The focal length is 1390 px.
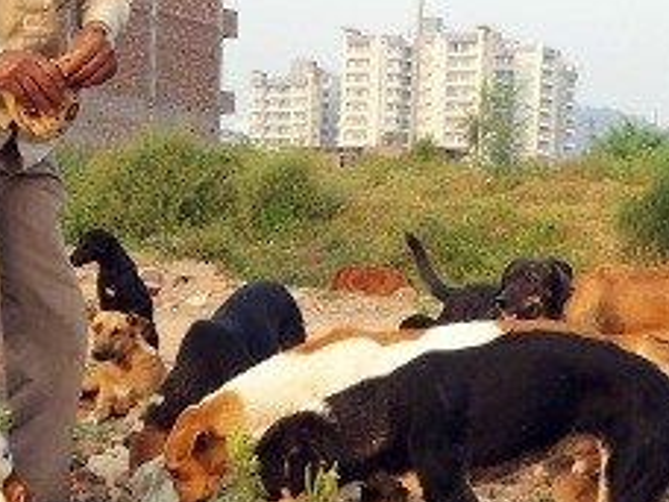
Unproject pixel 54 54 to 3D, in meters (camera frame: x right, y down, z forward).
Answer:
(-0.90, -0.63, 4.44)

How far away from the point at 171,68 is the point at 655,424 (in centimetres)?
3902

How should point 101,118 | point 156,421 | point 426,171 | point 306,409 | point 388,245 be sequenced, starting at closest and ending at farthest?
point 306,409, point 156,421, point 388,245, point 426,171, point 101,118

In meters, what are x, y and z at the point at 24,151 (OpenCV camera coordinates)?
(-0.97, -0.31, 4.32)

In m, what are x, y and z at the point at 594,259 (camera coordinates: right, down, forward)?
(4.23, 0.14, 22.73)

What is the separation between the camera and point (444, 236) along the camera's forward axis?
22798 millimetres

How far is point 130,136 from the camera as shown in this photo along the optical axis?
40.1 meters

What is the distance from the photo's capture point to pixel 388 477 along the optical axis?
13.9 ft

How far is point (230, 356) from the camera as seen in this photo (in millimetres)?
6194

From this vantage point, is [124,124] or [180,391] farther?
[124,124]

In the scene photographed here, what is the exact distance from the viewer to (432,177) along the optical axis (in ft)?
96.7

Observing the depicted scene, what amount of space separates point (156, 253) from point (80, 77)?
17.4m

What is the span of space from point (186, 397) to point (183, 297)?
964cm

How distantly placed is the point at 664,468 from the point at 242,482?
158 cm

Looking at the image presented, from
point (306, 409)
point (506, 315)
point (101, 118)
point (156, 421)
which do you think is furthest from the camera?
point (101, 118)

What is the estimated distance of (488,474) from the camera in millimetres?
4321

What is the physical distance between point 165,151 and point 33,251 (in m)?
20.4

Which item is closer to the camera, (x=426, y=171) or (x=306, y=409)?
(x=306, y=409)

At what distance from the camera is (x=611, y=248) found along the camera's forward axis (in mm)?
22863

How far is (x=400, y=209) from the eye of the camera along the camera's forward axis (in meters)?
25.8

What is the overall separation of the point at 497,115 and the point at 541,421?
126 ft

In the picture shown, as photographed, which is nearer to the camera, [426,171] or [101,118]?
[426,171]

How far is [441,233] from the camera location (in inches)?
902
